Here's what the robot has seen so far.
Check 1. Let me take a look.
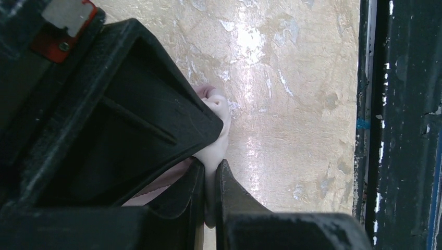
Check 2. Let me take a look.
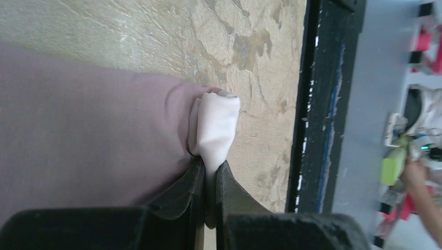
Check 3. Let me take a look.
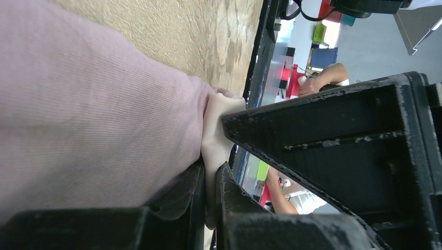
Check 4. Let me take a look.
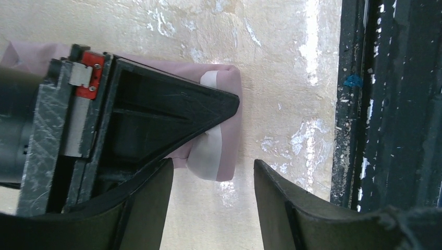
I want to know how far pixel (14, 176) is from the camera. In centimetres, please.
10.2 cm

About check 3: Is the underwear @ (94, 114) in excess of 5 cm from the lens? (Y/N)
Y

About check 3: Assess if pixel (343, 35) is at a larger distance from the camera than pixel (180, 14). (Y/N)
Y

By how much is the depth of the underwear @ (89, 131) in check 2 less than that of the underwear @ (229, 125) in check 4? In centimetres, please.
6.2 cm

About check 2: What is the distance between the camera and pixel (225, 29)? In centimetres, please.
15.2 cm

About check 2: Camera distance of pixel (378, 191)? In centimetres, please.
59.1 cm

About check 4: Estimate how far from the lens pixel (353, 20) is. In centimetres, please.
15.7 cm

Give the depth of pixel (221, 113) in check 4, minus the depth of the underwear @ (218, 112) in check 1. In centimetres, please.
2.1 cm

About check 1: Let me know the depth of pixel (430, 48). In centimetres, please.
18.0 cm

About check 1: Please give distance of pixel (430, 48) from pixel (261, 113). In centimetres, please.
15.0 cm

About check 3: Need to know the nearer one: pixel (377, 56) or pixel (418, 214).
pixel (418, 214)

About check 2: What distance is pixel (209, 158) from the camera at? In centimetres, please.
12.8 cm

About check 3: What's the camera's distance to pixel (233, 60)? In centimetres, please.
19.2 cm

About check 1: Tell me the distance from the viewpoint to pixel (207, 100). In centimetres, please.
13.3 cm

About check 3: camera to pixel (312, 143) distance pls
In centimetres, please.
10.7 cm

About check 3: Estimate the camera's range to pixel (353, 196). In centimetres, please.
10.4 cm

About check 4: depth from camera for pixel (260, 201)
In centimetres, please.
12.1 cm

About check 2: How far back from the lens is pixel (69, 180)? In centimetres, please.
10.2 cm

